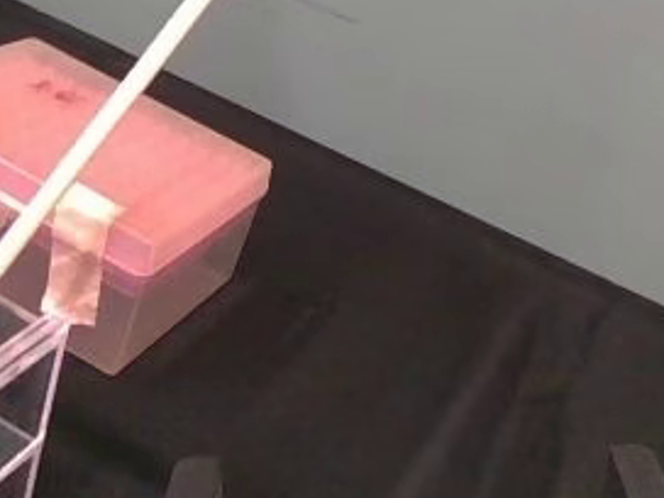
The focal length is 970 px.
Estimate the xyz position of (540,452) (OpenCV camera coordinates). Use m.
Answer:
(0.077, 0.074, 0.360)

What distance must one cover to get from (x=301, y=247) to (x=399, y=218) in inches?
2.67

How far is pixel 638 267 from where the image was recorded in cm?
76.0

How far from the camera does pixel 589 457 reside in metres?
0.366

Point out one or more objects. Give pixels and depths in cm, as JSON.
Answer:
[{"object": "thermometer", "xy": [69, 179], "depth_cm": 22.3}]

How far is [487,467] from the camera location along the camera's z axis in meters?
0.345

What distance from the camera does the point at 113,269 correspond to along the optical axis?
11.70 inches

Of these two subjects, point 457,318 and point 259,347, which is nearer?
point 259,347

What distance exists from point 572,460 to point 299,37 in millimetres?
504

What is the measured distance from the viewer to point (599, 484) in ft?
1.167

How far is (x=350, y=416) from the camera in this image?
1.130ft

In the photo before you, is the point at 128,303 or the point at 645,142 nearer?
the point at 128,303

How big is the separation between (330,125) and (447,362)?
1.470 feet

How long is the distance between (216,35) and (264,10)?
0.053m

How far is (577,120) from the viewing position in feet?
2.388

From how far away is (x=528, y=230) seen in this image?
0.781 meters

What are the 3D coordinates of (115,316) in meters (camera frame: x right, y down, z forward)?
(-0.068, 0.020, 0.307)

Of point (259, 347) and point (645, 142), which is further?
point (645, 142)
